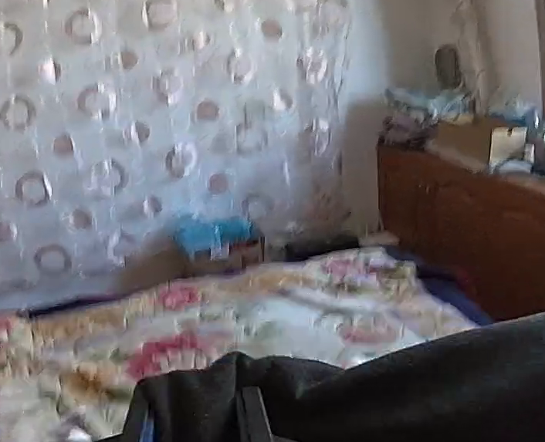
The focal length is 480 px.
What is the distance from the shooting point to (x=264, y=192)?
205.2cm

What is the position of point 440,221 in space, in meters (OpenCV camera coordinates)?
(0.700, -0.015, 1.907)

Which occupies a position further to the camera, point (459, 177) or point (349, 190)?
point (349, 190)

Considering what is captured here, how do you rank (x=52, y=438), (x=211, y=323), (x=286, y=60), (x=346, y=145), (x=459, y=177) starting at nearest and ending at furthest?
(x=52, y=438), (x=211, y=323), (x=459, y=177), (x=286, y=60), (x=346, y=145)

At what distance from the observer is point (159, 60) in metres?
1.77

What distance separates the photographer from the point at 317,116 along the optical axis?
2054 mm

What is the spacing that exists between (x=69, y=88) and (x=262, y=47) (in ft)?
2.59

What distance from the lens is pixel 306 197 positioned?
212.4cm

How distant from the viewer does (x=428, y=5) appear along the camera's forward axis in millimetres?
2119

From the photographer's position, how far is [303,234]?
84.32 inches

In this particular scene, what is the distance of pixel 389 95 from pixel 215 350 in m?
1.48

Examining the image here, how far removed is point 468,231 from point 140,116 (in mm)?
1346

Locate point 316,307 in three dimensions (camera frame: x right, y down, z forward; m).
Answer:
(0.113, 0.213, 1.180)

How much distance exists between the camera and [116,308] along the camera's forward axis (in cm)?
121.0

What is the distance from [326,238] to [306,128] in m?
0.49

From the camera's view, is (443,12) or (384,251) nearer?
(384,251)

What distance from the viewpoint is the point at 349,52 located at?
6.767 ft

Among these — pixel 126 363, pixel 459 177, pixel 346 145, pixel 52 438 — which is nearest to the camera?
pixel 52 438

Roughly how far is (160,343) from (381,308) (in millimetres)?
546

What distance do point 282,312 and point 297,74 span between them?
1.18 meters

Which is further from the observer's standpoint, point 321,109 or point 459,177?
point 321,109

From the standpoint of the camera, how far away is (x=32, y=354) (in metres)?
0.99

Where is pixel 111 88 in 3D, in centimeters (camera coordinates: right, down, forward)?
(-59.9, -52.7, 172.2)
